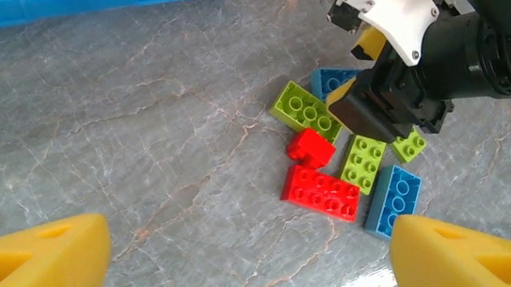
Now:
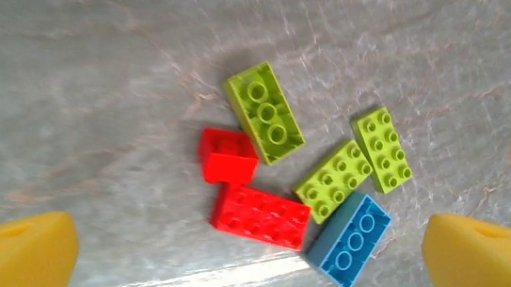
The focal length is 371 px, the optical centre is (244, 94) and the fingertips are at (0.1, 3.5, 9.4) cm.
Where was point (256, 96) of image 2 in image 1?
[296, 107]
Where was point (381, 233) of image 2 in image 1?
[417, 193]
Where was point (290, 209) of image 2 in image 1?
[342, 187]
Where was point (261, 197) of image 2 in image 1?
[319, 176]
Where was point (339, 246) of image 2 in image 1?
[386, 210]
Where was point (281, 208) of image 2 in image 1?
[336, 185]
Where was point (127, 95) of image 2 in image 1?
[195, 140]
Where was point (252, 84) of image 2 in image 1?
[290, 99]
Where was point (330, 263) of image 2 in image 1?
[384, 226]
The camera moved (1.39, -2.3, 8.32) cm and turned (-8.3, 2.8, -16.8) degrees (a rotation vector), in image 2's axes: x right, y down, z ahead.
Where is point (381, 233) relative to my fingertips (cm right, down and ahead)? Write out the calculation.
Same point in image 1: (417, 193)
Lens distortion: small
Without the rotation = (417, 193) rotated by (8.3, -2.8, 16.8) degrees = (364, 177)
Shift in y = 177 - 233 = -56 px
Pixels from centre = 177 - 94 = 83 px
Depth = (focal length × move down - pixels from centre × move ahead) / shift = (371 × (-2.3) - 83 × 8.32) / (-56) = (-853.3 - 690.56) / (-56) = -1543.86 / (-56) = 27.6 cm
Right of the camera = (x - centre x) × depth / focal length = (381 - 244) × 27.6 / 371 = 10.2 cm
Down from the camera = (y - centre y) × depth / focal length = (233 - 94) × 27.6 / 371 = 10.3 cm
Offset = (right, down, depth) - fingertips = (10.2, 10.3, 27.6) - (0.1, 3.5, 9.4) = (10.1, 6.8, 18.2) cm
Would closing now pinch that exact spot? no
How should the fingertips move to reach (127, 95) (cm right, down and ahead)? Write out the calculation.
Same point in image 1: (195, 140)
Lens distortion: small
Without the rotation = (195, 140) rotated by (8.3, -2.8, 16.8) degrees = (173, 68)
Shift in x = 173 - 127 = 46 px
Pixels from centre = 173 - 244 = -71 px
Depth = (focal length × move right - pixels from centre × move ahead) / shift = (371 × 1.39 - (-71) × 8.32) / 46 = (515.69 - (-590.72)) / 46 = 1106.41 / 46 = 24.1 cm
Right of the camera = (x - centre x) × depth / focal length = (127 - 244) × 24.1 / 371 = -7.6 cm
Down from the camera = (y - centre y) × depth / focal length = (95 - 94) × 24.1 / 371 = 0.1 cm
Offset = (right, down, depth) - fingertips = (-7.6, 0.1, 24.1) - (0.1, 3.5, 9.4) = (-7.7, -3.4, 14.7) cm
Would closing now pinch that exact spot? no
